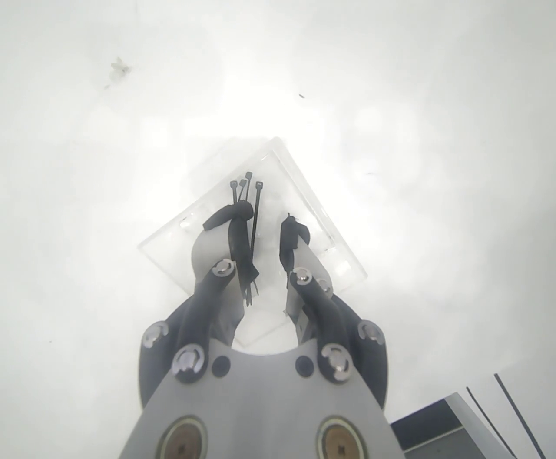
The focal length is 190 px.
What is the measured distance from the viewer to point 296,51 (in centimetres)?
11.3

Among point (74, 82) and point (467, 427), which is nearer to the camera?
point (74, 82)

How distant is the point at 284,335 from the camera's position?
18.2 cm

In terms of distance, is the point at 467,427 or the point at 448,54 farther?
the point at 467,427

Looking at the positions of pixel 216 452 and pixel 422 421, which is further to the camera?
pixel 422 421

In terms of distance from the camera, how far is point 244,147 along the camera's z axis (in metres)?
0.129

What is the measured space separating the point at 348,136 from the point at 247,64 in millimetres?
76

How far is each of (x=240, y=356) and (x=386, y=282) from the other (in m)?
0.153

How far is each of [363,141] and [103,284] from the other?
227mm

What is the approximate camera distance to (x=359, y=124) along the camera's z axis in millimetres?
126

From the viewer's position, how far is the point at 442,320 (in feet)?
0.595

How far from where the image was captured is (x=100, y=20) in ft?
0.351

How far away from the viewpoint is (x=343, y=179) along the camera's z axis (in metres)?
0.137

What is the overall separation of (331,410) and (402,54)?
0.573 ft

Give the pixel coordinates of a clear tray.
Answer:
(294, 181)

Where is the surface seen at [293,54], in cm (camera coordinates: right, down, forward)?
(1.5, -10.2, 11.4)

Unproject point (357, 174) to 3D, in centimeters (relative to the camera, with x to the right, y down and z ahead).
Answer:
(6.4, -3.7, 13.6)

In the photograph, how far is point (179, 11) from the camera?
0.107 meters
